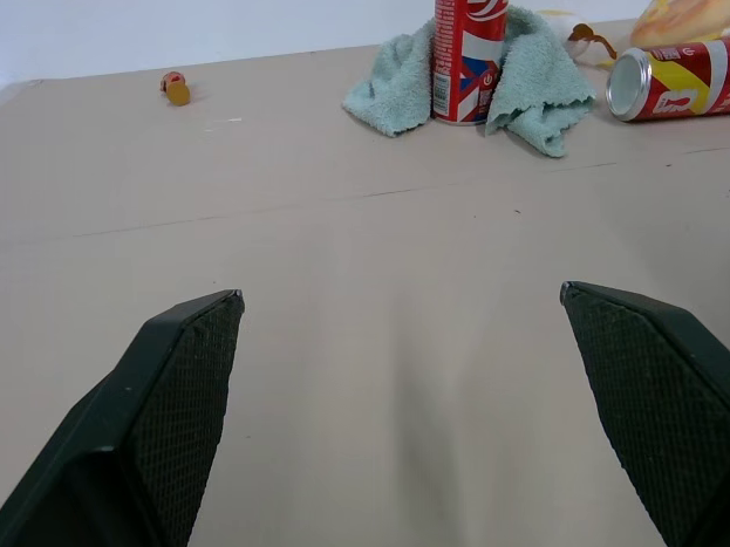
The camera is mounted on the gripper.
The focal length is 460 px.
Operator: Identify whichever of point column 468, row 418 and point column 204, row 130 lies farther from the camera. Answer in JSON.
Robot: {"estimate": "point column 204, row 130"}
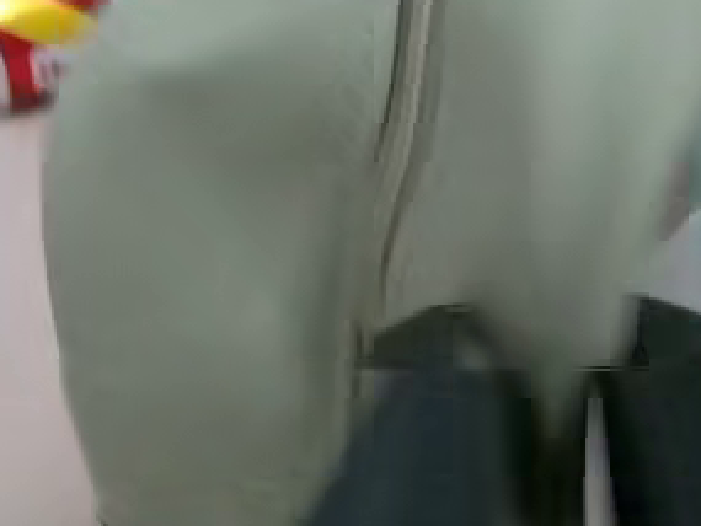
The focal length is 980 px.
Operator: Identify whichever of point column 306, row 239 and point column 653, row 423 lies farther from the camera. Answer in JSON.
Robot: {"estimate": "point column 306, row 239"}
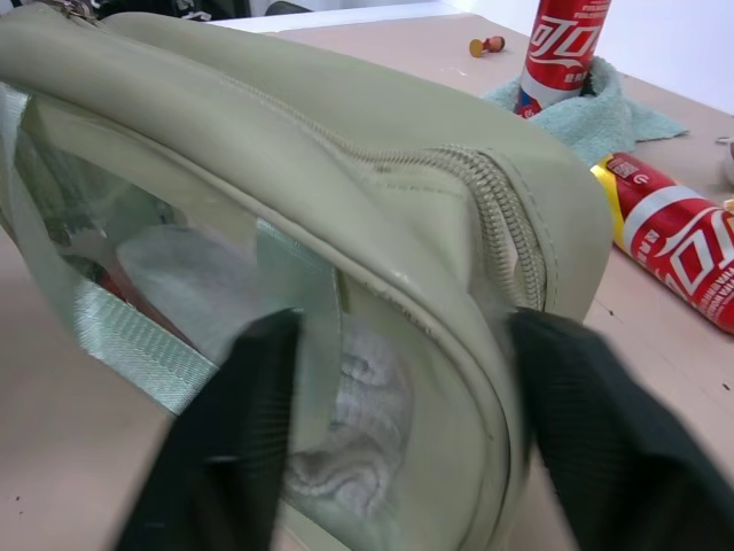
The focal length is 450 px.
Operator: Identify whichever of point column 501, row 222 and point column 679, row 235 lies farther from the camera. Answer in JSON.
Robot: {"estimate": "point column 679, row 235"}
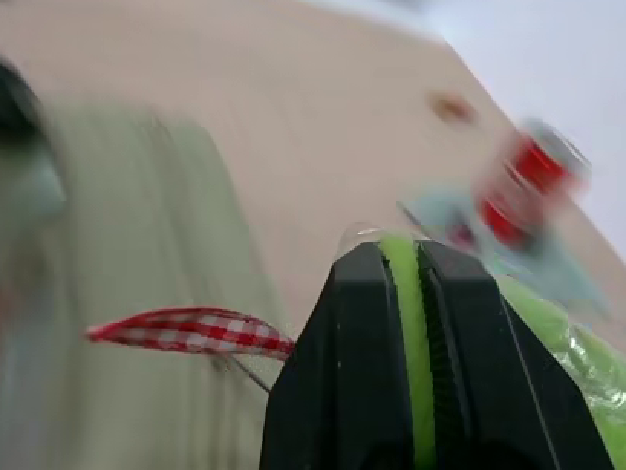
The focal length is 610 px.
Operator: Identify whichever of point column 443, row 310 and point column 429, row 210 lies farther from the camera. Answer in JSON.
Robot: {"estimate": "point column 429, row 210"}
